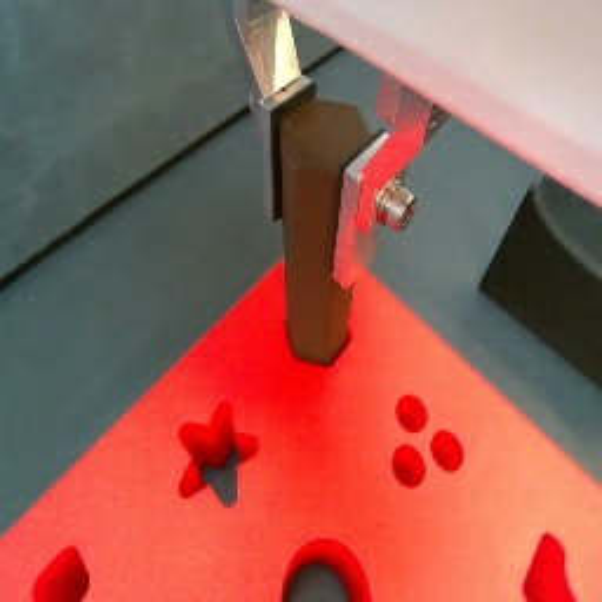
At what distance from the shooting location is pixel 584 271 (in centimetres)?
21.6

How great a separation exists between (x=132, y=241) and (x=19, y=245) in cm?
7.7

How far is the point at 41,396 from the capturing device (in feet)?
0.759

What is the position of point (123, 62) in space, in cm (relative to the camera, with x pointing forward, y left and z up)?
(30.0, 14.0, 14.9)

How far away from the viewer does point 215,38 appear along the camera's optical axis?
34.3 cm

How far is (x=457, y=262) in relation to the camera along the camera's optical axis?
28.9cm

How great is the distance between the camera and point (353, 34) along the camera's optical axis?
77 mm

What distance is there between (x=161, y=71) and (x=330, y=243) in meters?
0.260

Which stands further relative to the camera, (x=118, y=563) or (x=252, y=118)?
(x=252, y=118)

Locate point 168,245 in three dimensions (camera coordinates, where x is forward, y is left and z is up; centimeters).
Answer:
(29.0, 9.9, 3.4)

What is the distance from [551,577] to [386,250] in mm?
185

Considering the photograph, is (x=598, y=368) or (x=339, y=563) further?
(x=598, y=368)

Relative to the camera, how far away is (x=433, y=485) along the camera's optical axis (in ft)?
0.536

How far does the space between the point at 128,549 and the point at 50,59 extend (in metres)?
0.270

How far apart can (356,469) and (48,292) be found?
0.239 metres

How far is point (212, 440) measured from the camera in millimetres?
185

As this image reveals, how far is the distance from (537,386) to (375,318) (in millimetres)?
128

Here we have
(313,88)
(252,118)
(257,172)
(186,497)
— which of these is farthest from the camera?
(252,118)

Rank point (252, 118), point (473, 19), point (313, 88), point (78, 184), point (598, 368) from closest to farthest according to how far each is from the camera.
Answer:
point (473, 19) → point (313, 88) → point (598, 368) → point (78, 184) → point (252, 118)

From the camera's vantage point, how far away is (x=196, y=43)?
333 mm

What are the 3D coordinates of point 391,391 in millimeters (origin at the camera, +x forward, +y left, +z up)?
(184, -49, -33)

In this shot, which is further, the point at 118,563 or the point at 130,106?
the point at 130,106

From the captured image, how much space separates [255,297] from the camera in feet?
0.684
